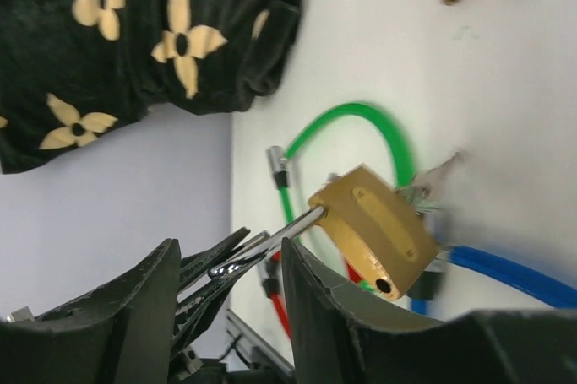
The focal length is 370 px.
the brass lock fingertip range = 8.0 cm
